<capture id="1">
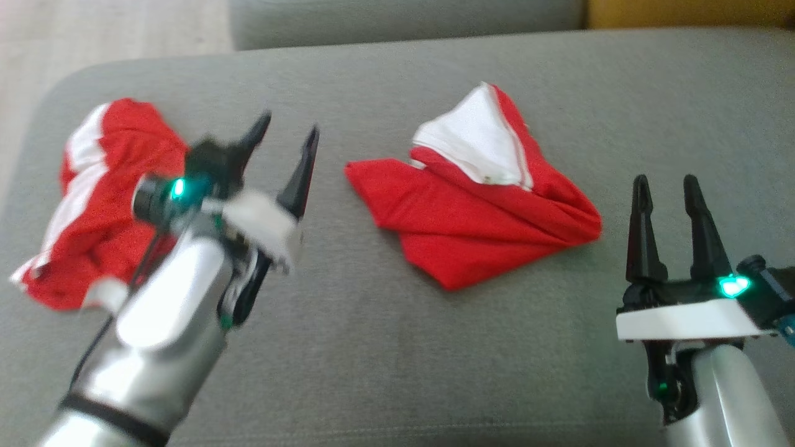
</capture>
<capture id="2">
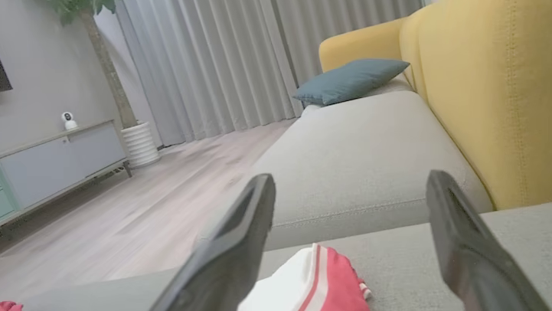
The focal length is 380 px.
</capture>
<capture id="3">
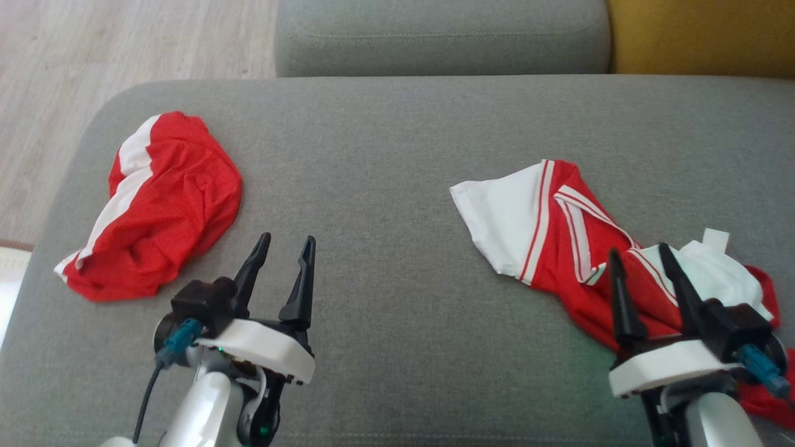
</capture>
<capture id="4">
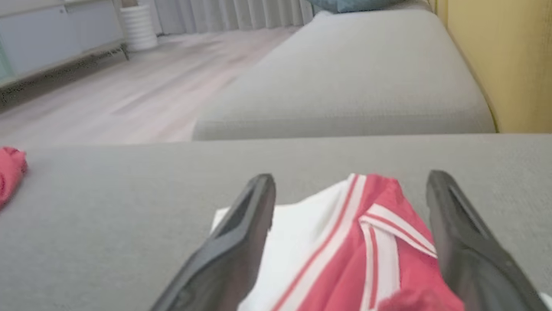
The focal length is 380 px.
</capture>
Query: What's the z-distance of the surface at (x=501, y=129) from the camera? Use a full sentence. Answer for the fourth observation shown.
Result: The distance from the camera to the surface at (x=501, y=129) is 0.59 m.
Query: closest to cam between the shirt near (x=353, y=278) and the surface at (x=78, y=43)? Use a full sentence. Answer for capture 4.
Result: Of the shirt near (x=353, y=278) and the surface at (x=78, y=43), the lower depth value goes to the shirt near (x=353, y=278).
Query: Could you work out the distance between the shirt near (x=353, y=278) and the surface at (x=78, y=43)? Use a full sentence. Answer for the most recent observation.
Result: Taking depth into account, the shirt near (x=353, y=278) and the surface at (x=78, y=43) are 3.08 m apart.
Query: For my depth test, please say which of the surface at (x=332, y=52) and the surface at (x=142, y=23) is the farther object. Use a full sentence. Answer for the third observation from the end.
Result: Comparing the surface at (x=142, y=23) and the surface at (x=332, y=52), the more distant object is the surface at (x=142, y=23).
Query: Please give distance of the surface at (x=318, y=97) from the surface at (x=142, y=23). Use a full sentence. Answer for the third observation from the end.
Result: The real-world distance between the surface at (x=318, y=97) and the surface at (x=142, y=23) is approximately 3.07 m.
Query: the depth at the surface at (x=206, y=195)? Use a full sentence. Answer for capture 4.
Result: Looking through the camera, the surface at (x=206, y=195) is about 0.38 m away.
